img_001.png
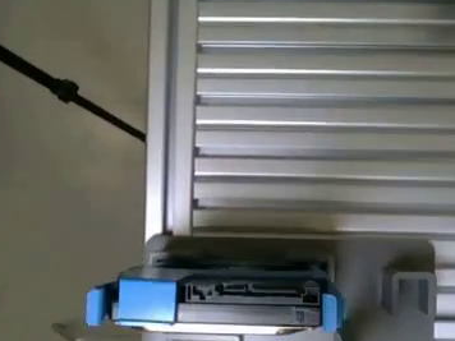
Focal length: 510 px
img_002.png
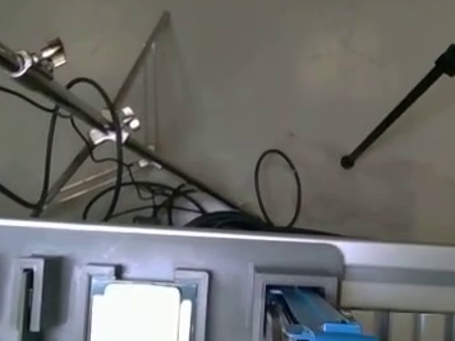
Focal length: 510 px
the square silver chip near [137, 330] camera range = 0.25 metres
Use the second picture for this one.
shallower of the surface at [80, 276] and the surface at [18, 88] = the surface at [80, 276]
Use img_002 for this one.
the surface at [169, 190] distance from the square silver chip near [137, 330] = 0.84 metres
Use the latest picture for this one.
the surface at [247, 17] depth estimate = 1.19 metres
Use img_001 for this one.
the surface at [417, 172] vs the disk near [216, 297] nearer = the disk near [216, 297]
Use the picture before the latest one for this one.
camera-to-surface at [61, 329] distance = 1.27 metres
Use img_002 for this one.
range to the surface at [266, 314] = 0.24 metres
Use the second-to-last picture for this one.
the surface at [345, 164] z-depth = 0.38 metres
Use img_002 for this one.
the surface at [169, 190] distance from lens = 1.09 metres
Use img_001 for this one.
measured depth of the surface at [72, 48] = 1.35 metres
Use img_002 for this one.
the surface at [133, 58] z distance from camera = 1.18 metres
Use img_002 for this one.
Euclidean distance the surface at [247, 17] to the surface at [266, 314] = 1.03 metres
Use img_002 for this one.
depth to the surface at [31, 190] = 1.13 metres
